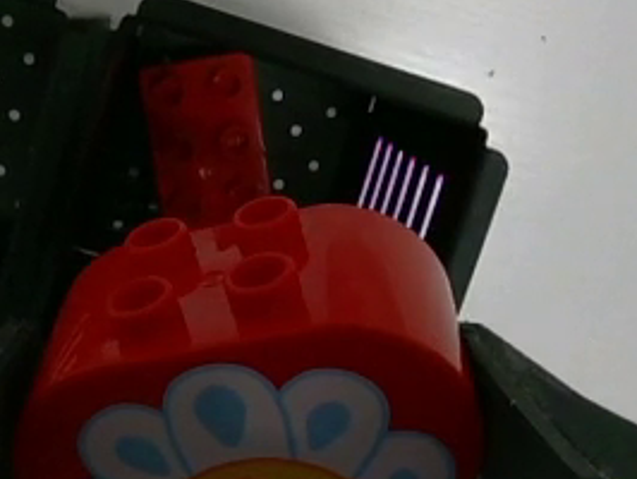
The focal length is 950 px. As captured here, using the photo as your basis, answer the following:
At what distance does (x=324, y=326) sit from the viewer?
111 millimetres

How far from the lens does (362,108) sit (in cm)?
28.7

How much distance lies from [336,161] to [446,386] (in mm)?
178

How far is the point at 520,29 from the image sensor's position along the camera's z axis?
0.954 feet

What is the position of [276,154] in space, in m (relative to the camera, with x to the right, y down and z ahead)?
(-0.013, -0.026, 0.287)

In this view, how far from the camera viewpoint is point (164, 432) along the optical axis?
11.7cm

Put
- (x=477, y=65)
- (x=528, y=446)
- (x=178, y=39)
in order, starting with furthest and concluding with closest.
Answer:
(x=477, y=65) → (x=178, y=39) → (x=528, y=446)

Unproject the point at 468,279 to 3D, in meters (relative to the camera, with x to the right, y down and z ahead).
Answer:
(0.030, 0.008, 0.195)

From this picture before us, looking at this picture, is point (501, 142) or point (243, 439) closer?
point (243, 439)

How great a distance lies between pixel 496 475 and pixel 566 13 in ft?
0.683

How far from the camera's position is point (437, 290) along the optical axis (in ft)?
0.428

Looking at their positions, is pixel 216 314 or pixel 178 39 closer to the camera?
pixel 216 314

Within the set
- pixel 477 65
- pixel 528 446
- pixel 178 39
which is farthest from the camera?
pixel 477 65

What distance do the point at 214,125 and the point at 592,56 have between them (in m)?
0.129

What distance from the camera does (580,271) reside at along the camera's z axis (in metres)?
0.313

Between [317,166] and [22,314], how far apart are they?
13.0 centimetres

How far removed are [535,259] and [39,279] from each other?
17.9 cm

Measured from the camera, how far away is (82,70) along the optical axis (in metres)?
0.170

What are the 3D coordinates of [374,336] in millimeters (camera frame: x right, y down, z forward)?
(6, 11, 112)

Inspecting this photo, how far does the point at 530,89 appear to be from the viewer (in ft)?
0.970

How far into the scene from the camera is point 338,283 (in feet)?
0.390

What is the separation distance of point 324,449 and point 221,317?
2.1 centimetres

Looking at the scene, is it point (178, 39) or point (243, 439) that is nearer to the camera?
point (243, 439)
